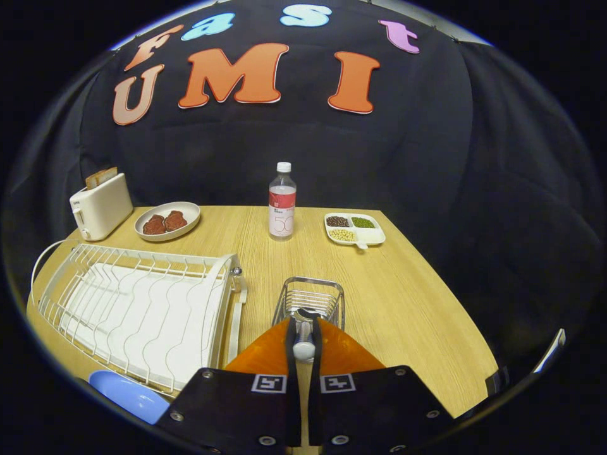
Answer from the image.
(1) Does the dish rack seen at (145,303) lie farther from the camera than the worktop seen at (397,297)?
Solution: No.
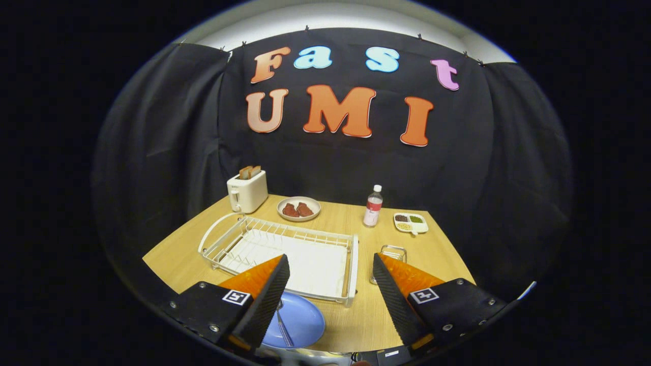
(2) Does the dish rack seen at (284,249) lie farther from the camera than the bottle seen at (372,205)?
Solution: No.
